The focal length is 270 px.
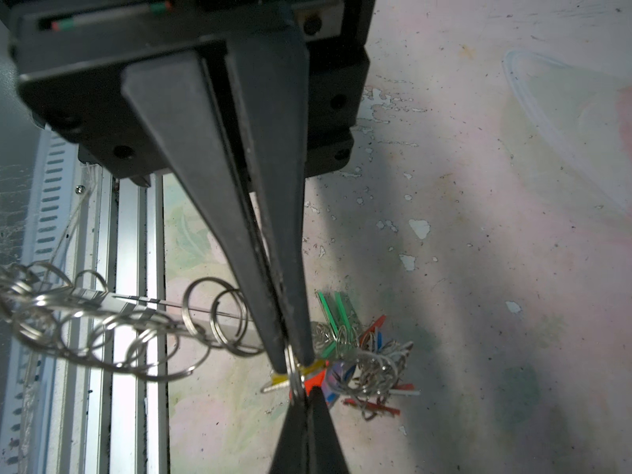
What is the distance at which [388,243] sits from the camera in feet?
0.84

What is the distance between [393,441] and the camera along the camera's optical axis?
0.667ft

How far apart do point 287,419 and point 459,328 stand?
0.20 meters

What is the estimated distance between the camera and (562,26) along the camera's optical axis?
1.163ft

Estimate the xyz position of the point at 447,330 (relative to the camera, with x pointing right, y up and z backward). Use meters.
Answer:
(0.112, -0.075, -0.231)

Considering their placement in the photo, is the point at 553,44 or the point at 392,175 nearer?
the point at 392,175

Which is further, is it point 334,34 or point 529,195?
point 529,195

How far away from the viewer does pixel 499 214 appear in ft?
0.88

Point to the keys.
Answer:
[314,366]

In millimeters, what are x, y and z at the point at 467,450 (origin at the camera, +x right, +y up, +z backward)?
(115, -152, -203)

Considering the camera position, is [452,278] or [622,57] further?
[622,57]

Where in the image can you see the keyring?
(102,301)

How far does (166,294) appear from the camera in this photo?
24.0 cm

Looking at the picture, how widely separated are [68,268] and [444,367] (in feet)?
1.15

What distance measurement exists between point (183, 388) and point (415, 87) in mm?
375

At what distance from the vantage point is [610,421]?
21.2 centimetres

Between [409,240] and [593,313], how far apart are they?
0.534ft

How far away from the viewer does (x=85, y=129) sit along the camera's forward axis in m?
0.07

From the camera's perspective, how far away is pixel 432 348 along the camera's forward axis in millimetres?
226
